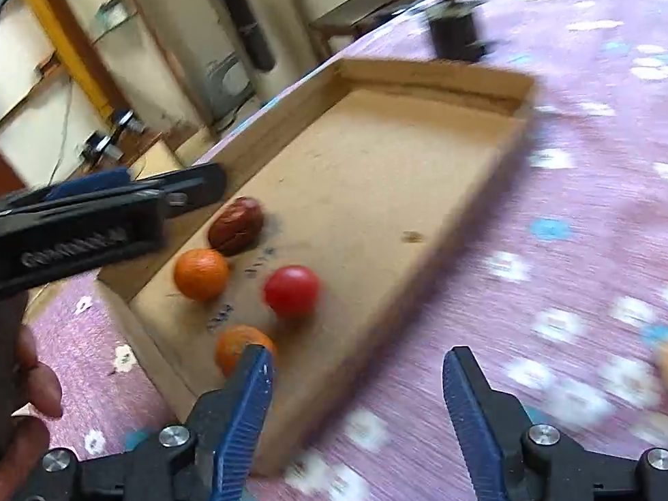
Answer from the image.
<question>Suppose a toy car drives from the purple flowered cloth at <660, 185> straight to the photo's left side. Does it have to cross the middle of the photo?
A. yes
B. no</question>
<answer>A.</answer>
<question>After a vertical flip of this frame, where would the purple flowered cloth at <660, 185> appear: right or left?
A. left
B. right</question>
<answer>B.</answer>
